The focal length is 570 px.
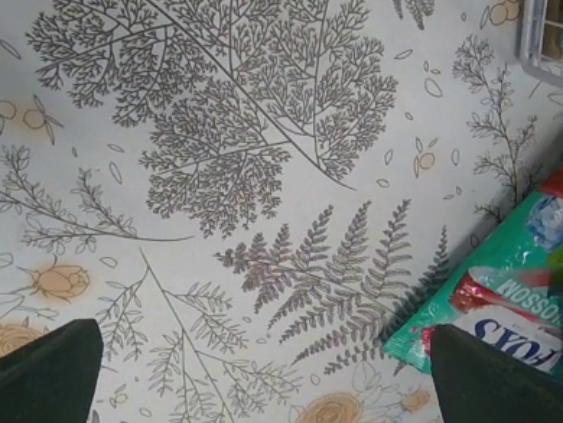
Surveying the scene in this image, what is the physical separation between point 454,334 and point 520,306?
0.170m

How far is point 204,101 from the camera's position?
0.207 meters

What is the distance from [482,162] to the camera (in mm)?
260

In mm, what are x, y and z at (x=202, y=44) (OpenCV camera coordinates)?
(-27, -56, 198)

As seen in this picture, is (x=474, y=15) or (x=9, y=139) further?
(x=474, y=15)

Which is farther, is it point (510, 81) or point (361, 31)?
point (510, 81)

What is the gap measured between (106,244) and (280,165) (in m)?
0.076

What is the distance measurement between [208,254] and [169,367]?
64mm

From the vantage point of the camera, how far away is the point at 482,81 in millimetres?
239

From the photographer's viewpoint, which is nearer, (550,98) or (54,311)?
(54,311)

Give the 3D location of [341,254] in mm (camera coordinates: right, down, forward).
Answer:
(28, 20, 261)

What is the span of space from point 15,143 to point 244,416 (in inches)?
7.16

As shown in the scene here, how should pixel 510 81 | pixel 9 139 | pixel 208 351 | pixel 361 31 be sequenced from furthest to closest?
pixel 208 351, pixel 510 81, pixel 361 31, pixel 9 139

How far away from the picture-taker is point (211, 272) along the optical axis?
24.4 cm

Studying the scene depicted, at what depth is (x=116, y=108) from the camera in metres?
0.199

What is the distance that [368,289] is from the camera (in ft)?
0.909

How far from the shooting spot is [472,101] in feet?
0.796

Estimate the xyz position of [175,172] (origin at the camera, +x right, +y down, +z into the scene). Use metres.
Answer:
(-0.040, -0.014, 0.217)

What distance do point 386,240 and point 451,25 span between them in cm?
9.5

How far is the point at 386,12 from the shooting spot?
21.2 centimetres

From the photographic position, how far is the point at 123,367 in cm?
25.4

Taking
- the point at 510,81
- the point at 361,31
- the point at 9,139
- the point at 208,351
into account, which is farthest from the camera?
the point at 208,351

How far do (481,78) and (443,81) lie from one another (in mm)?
18
